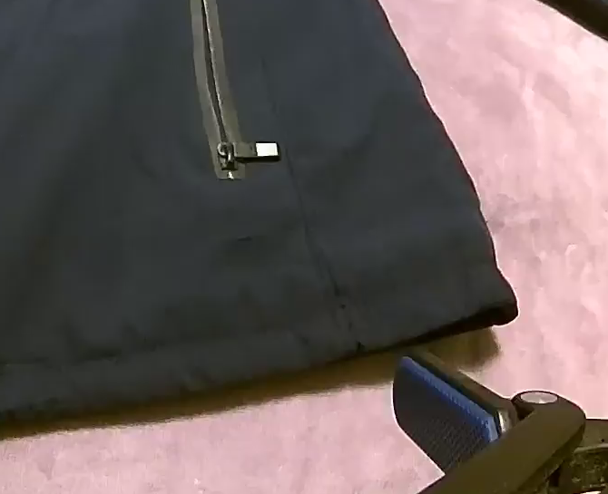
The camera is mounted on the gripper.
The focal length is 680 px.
- For this image, determine the depth of point x=397, y=34. Reply in plain English.
- The scene depth at point x=397, y=34 is 40.9 centimeters.
- Is it the case that point x=512, y=327 is closer to the camera than point x=565, y=172? Reply YES or NO.
- YES
- whats closer to the camera point x=434, y=95 or point x=152, y=321
Reply in plain English.
- Of point x=434, y=95 and point x=152, y=321, nearest the camera position is point x=152, y=321.
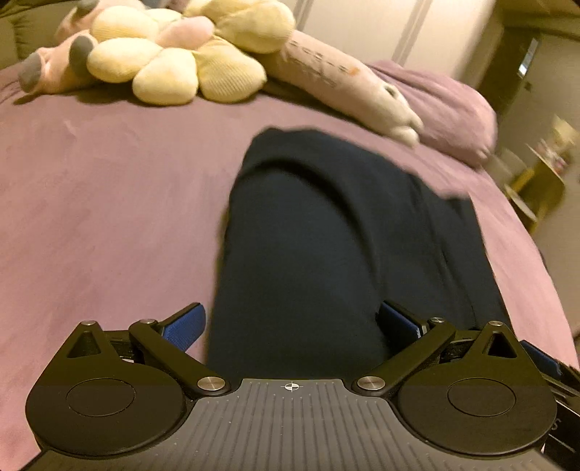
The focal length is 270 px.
- For this image, determine the depth of point x=425, y=44. Reply in plain English.
- The scene depth at point x=425, y=44 is 145.6 centimeters.
- Is it the case that point x=153, y=249 is closer to the camera than point x=209, y=228? Reply YES or NO.
- YES
- whats closer to the camera point x=196, y=158 or point x=198, y=239
Reply in plain English.
- Of point x=196, y=158 and point x=198, y=239, nearest the camera position is point x=198, y=239.
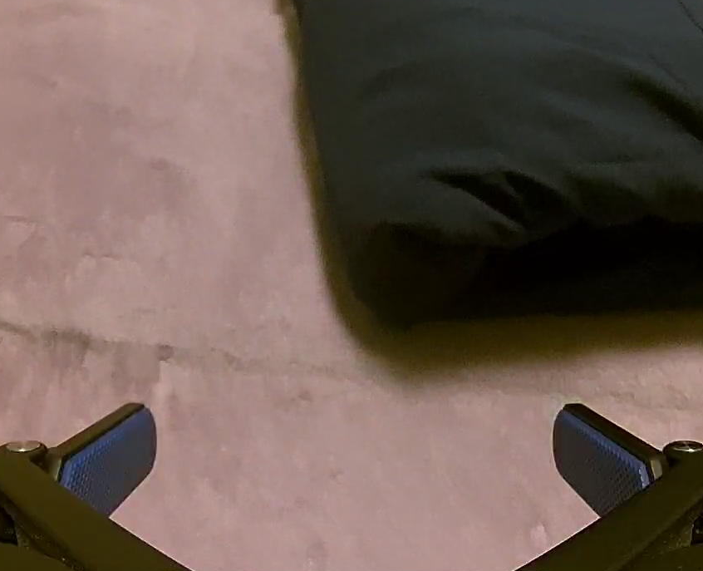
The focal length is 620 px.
- For this image, determine the depth of point x=583, y=436. Reply in plain English.
- The scene depth at point x=583, y=436 is 12.1 centimeters.
- Is it the case that point x=298, y=1 is closer to the camera than point x=197, y=327? Reply YES or NO.
- NO
- whats closer to the camera point x=219, y=186 or point x=243, y=27
Reply in plain English.
- Of point x=219, y=186 and point x=243, y=27, nearest the camera position is point x=219, y=186.
